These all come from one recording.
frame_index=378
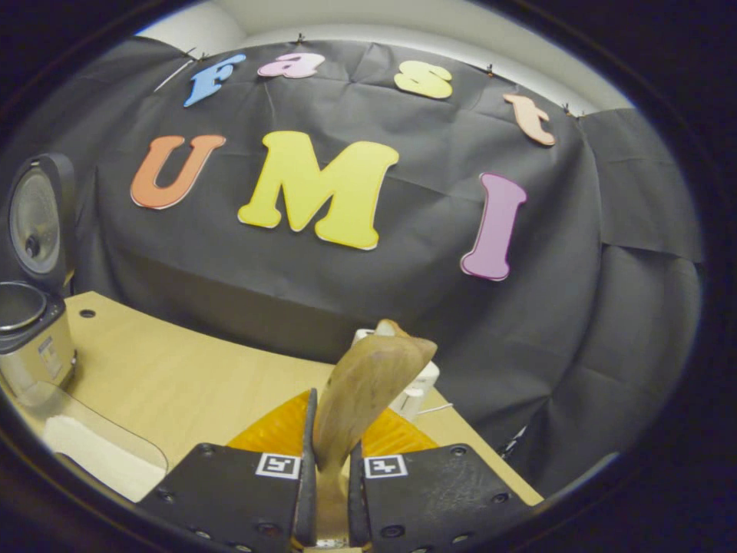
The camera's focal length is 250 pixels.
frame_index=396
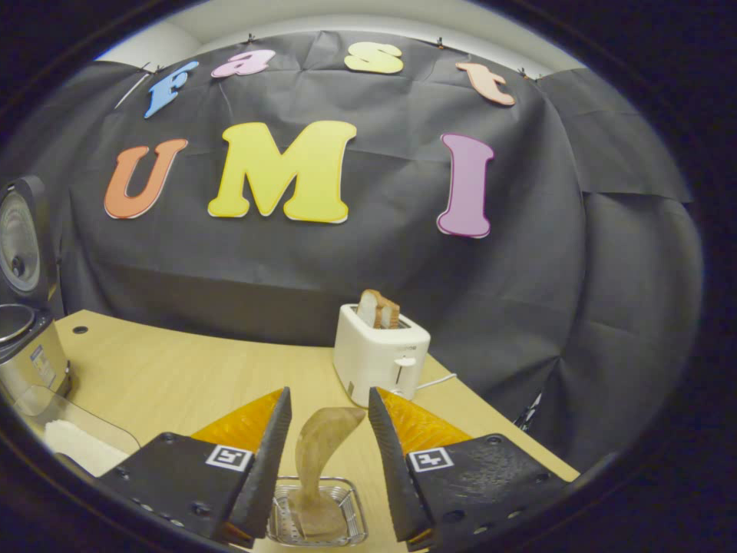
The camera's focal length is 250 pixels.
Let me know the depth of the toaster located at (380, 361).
Approximately 36.9 cm

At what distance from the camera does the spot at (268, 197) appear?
Approximately 54.2 cm

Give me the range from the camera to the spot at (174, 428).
Approximately 21.2 cm

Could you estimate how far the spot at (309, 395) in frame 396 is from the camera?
Approximately 40.2 cm

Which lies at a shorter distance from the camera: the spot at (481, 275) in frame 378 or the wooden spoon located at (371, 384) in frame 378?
The wooden spoon located at (371, 384) in frame 378

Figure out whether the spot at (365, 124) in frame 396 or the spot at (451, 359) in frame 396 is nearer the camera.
The spot at (365, 124) in frame 396

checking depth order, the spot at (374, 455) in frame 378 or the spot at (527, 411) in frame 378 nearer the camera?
The spot at (374, 455) in frame 378

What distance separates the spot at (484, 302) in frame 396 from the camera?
Approximately 62.2 cm

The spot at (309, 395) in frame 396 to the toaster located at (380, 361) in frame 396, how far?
Approximately 16.1 cm

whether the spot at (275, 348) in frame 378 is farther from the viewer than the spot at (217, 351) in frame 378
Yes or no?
Yes

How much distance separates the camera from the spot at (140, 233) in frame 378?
Approximately 51.8 cm

